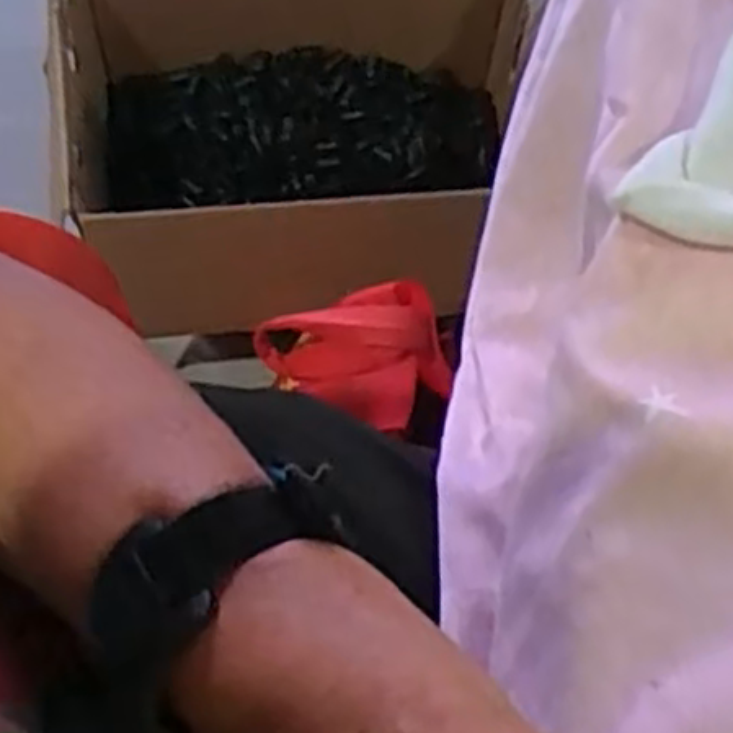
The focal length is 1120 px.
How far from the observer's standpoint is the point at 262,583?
0.234 m

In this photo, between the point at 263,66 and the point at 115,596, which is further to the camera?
the point at 263,66

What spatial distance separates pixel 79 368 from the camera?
11.28 inches

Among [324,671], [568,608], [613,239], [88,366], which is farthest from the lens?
[613,239]

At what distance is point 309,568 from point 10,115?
1041 mm

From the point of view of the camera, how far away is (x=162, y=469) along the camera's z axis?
0.261m

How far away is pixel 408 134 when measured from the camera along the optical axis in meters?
0.921

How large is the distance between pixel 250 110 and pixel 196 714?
28.50 inches

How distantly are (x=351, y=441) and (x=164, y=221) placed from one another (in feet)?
1.196

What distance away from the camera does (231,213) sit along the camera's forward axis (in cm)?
73.7

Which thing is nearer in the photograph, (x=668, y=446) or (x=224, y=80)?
(x=668, y=446)

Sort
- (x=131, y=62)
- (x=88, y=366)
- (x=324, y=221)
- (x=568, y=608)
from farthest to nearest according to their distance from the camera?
(x=131, y=62), (x=324, y=221), (x=568, y=608), (x=88, y=366)

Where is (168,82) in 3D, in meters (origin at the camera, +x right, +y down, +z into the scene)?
(-0.164, -0.236, 0.922)

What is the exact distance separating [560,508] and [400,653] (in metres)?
0.142

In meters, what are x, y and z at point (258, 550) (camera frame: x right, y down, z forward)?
(-0.023, 0.039, 0.239)

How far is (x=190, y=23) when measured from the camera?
34.52 inches

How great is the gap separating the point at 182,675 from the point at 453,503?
0.529 feet

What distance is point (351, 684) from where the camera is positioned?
8.22 inches

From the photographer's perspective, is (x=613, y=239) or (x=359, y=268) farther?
(x=359, y=268)

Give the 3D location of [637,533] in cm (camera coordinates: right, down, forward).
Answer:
(7.8, 4.8, 32.6)

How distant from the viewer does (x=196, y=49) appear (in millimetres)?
899

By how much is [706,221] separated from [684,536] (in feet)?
0.332

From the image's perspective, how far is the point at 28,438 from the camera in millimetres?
278
